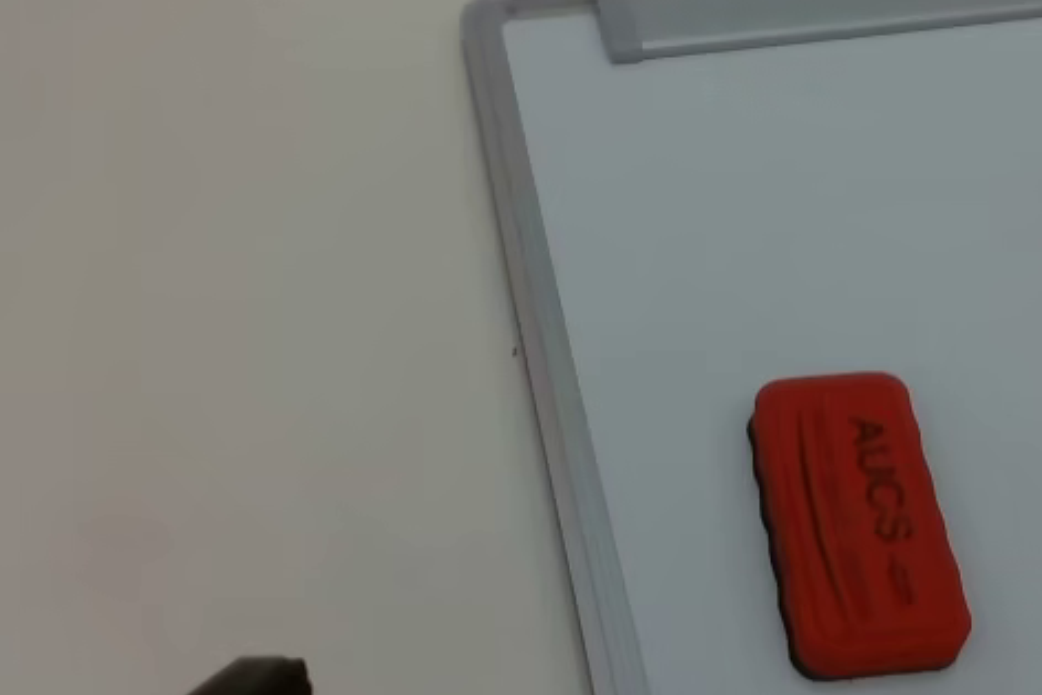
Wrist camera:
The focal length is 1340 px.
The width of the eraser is 5.7 cm.
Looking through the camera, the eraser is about 44.3 cm away.
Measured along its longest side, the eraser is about 10.8 cm.
